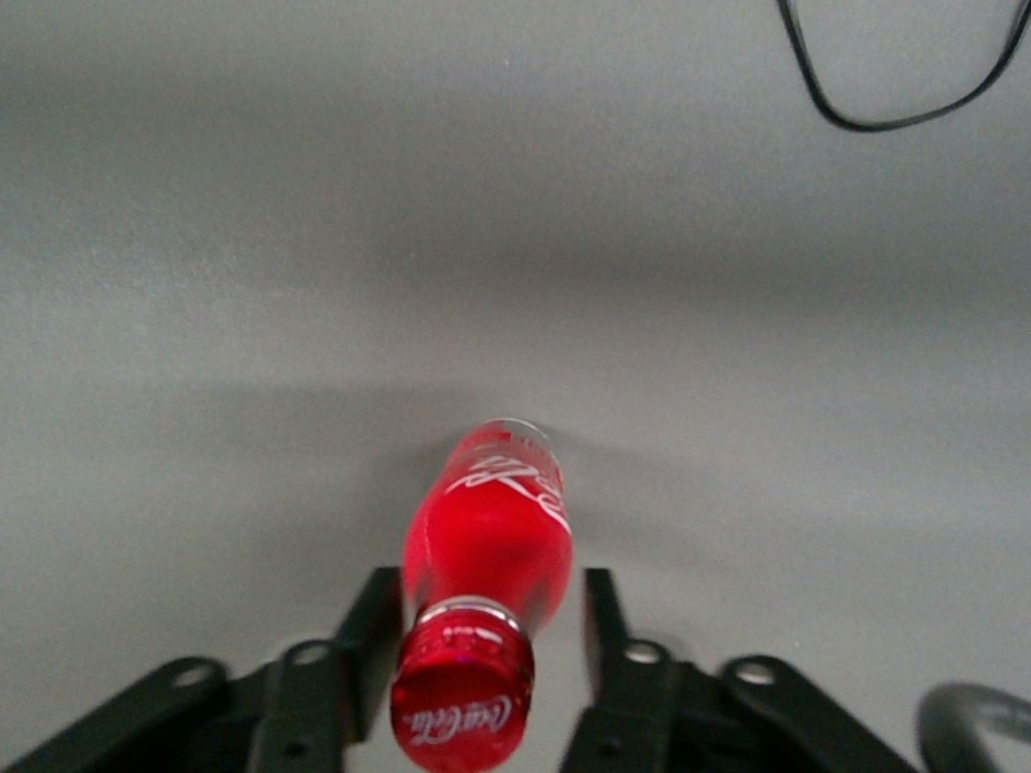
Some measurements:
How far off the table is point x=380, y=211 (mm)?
0 millimeters
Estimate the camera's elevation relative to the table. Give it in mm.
289 millimeters
